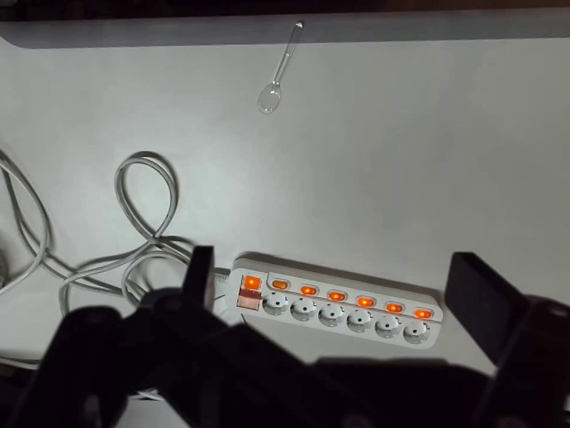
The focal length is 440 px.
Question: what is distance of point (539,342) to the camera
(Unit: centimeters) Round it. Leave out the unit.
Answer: 10

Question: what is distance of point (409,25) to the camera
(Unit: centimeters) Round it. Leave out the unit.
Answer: 54

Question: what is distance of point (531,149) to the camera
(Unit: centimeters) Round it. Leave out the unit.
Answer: 60

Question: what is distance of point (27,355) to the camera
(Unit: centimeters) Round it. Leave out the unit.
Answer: 72

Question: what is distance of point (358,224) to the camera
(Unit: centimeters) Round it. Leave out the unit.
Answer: 64

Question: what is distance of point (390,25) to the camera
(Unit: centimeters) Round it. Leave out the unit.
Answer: 54

